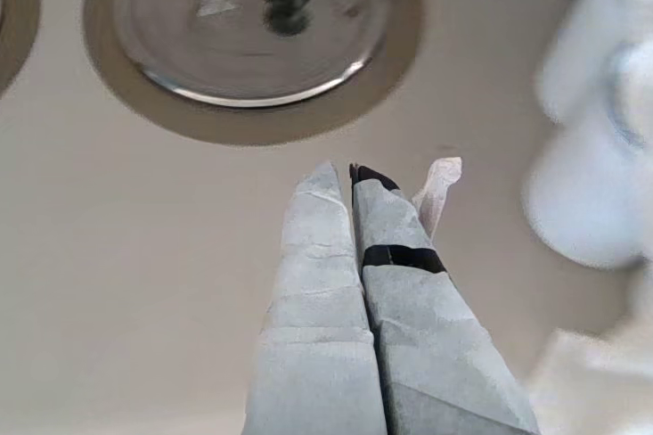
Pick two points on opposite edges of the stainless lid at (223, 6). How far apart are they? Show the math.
Actual span ≈ 24.8 cm
Endpoints: (115, 6), (388, 6)
Apparent span = 388 - 115 = 273 px
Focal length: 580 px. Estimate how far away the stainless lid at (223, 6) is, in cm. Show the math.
Depth = focal length * actual span / apparent span = 580 * 24.8 / 273 = 52.7 cm
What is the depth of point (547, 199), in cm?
40.0
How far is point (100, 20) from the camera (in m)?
0.518
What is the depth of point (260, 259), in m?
0.417
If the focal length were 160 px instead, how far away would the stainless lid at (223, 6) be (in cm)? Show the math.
Depth = focal length * actual span / apparent span = 160 * 24.8 / 273 = 14.5 cm
